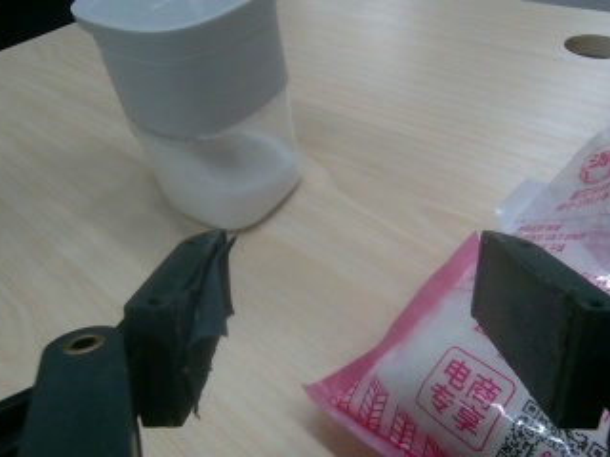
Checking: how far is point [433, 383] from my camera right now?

Approximately 132 millimeters.

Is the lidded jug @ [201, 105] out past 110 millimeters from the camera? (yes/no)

yes

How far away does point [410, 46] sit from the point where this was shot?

About 380 millimeters.

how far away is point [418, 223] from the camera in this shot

Point [418, 223] sits about 229 millimeters away.

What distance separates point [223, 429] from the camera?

Point [223, 429] sits about 164 millimeters away.

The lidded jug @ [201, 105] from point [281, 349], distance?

Roughly 113 millimeters.

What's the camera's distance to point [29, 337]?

Approximately 204 millimeters.

